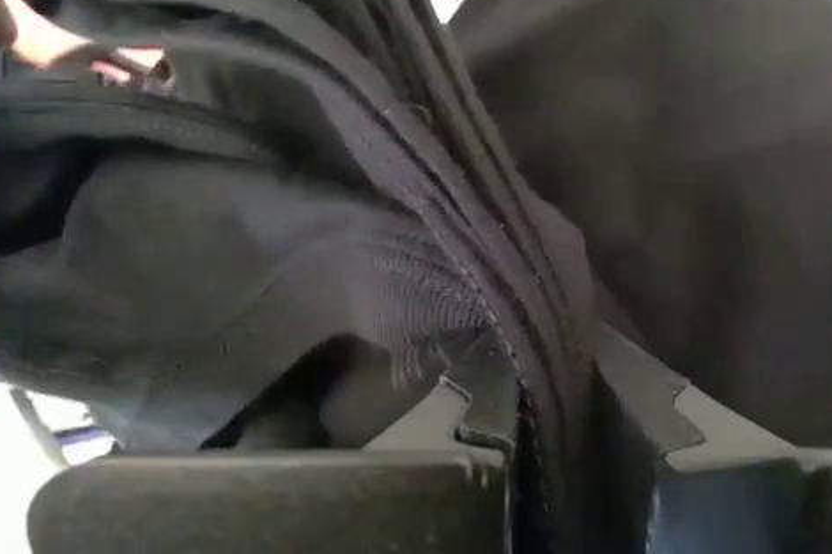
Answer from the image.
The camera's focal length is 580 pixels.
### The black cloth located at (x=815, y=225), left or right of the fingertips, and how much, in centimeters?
Right by 6.9 cm.

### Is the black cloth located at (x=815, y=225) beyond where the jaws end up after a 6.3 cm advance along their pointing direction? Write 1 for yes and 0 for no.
0

